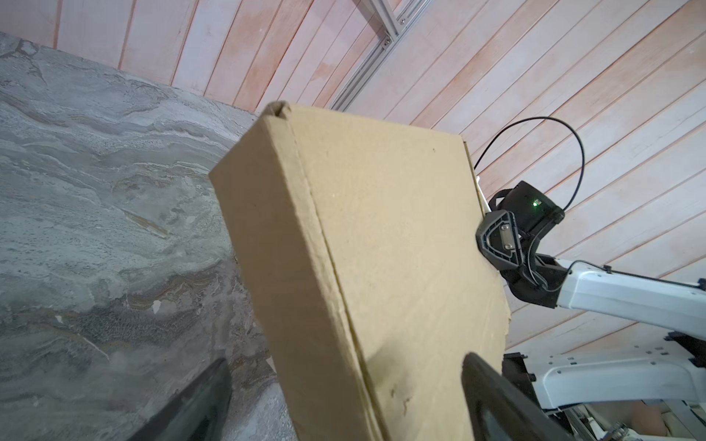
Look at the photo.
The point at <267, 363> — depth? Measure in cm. 28.3
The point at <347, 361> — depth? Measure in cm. 8.4
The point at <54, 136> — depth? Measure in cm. 26.7
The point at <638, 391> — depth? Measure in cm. 34.7
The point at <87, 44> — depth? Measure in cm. 35.5
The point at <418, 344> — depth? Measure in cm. 11.9
